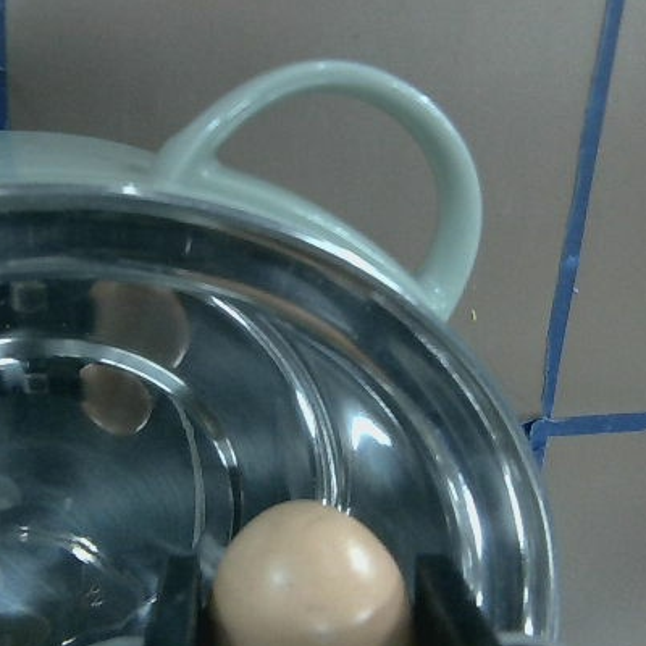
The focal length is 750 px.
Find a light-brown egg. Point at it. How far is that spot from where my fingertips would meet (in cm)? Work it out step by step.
Where the fingertips would meet: at (306, 603), depth ≈ 16.0 cm
Light-brown egg: at (309, 595), depth ≈ 13.5 cm
Ahead = object depth - fingertip depth = 13.5 - 16.0 = -2.5 cm
Right of the fingertips ≈ -0.1 cm
Down from the fingertips ≈ -1.1 cm
Distance = √(ahead² + right² + down²) = √((-2.5)² + (-0.1)² + (-1.1)²) = 2.7 cm
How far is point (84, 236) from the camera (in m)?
0.129
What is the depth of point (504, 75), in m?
0.291
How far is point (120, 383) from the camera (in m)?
0.221
